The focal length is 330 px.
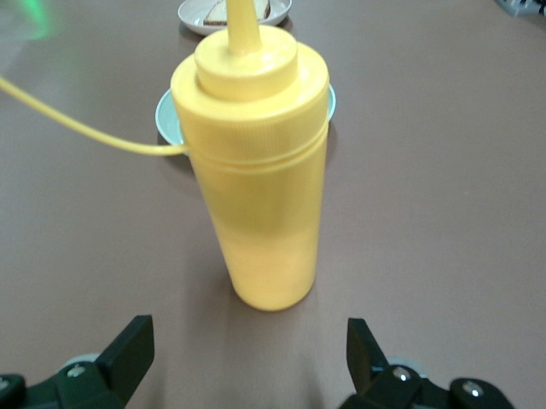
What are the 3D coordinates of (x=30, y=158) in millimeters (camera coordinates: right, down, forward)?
(-275, -53, 367)

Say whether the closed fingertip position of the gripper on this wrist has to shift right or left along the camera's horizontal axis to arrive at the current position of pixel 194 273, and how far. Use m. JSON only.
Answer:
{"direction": "left", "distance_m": 0.053}

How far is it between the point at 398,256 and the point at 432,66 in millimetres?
321

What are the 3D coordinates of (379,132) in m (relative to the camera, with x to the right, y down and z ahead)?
(0.114, -0.080, 0.359)

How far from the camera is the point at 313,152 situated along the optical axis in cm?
13.4

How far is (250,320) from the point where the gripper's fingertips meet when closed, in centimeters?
7.2

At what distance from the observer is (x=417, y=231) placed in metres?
0.27

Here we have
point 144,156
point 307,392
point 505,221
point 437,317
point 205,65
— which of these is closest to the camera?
point 205,65

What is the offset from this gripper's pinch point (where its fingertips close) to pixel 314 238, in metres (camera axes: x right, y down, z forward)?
(0.034, -0.040, 0.033)

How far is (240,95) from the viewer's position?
111mm

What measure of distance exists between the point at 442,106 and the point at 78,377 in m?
0.42

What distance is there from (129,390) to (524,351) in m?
0.23

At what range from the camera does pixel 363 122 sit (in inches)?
14.68

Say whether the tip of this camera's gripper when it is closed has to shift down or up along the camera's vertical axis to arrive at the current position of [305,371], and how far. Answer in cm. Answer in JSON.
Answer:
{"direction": "down", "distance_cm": 4.6}

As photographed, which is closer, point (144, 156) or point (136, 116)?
point (144, 156)

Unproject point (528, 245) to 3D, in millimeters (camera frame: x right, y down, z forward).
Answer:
(199, 31, 256)

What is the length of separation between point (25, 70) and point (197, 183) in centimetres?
41.5

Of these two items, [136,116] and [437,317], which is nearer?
[437,317]

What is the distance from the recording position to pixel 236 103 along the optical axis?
0.11m

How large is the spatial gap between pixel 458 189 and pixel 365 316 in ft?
0.51

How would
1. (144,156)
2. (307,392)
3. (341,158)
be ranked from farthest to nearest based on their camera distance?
1. (144,156)
2. (341,158)
3. (307,392)

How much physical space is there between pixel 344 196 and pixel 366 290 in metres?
0.09

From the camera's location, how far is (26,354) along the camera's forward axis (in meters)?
0.23

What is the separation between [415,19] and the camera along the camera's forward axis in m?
0.55

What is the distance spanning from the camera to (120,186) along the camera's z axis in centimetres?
32.9

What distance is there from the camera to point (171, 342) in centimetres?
22.5

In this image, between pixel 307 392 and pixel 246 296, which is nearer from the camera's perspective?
pixel 307 392
